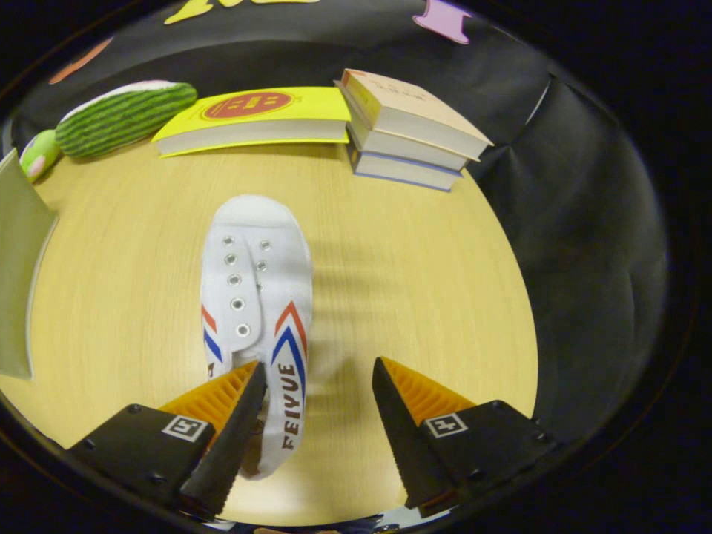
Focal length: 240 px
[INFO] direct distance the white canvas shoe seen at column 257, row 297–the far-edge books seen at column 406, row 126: 0.27 meters
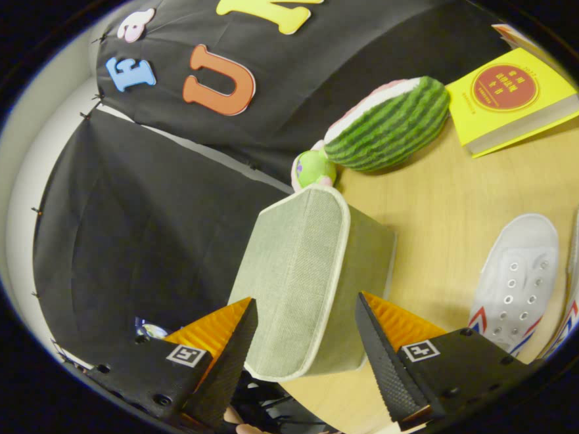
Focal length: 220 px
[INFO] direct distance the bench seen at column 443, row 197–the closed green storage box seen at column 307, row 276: 0.24 meters
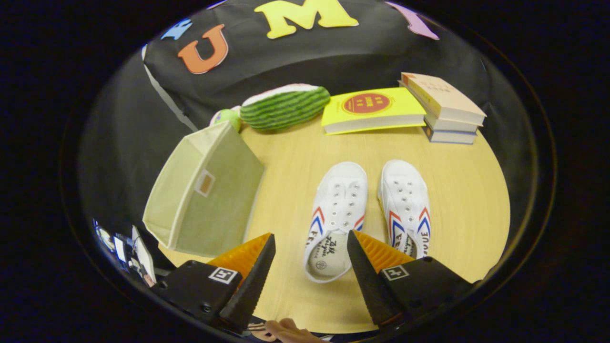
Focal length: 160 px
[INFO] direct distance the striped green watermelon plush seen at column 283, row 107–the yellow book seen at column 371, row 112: 0.23 meters
